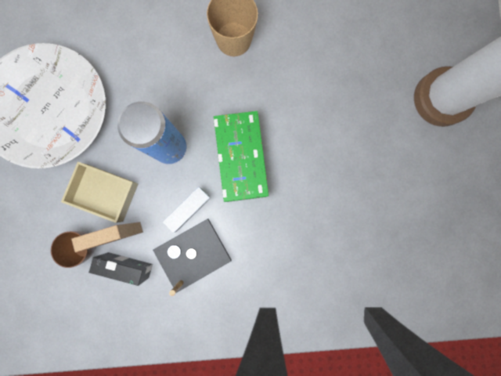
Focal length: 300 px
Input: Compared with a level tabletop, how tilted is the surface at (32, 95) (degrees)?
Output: 0
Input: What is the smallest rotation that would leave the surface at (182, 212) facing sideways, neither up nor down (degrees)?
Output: 90
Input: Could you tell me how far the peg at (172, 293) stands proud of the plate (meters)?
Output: 0.05
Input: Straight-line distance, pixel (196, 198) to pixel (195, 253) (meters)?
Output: 0.08
